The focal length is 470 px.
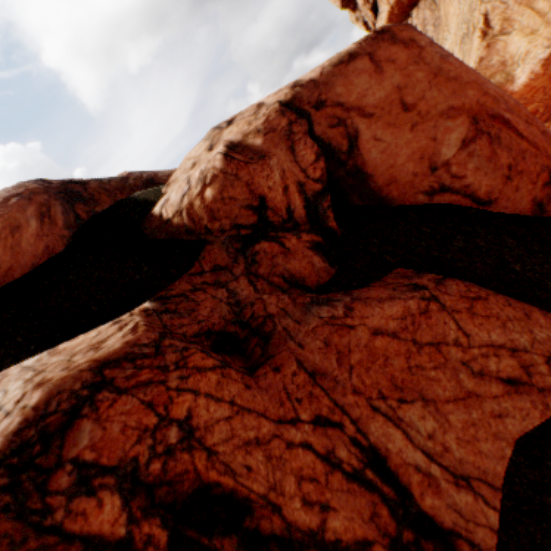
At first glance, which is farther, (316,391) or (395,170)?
(395,170)

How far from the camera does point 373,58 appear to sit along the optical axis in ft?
25.8

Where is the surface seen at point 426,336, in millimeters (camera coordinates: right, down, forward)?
(1487, 605, 5098)

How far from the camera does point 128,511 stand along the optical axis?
2.83 meters

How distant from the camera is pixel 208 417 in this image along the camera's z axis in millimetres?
3610

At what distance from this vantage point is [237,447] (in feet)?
11.7

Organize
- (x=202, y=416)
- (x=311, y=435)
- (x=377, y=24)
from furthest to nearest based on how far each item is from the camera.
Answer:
(x=377, y=24) → (x=311, y=435) → (x=202, y=416)

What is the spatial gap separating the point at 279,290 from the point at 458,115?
419cm

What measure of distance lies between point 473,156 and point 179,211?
4387 mm

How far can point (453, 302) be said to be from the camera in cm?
544

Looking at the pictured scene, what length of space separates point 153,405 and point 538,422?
3653 mm

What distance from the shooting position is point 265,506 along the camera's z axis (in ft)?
11.1

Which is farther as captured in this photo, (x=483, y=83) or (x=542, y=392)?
(x=483, y=83)

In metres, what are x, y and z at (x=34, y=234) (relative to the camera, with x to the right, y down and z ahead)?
(-3.66, -0.62, 6.67)

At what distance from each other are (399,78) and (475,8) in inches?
1049

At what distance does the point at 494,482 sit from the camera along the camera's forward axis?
444cm

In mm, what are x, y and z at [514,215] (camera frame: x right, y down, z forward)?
(3366, -883, 7319)

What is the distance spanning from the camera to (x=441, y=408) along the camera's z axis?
4.71 m

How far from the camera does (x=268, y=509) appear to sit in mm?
3375

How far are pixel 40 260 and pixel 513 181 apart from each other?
23.2 ft

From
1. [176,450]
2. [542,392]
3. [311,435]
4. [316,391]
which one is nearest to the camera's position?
[176,450]

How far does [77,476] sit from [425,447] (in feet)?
9.76
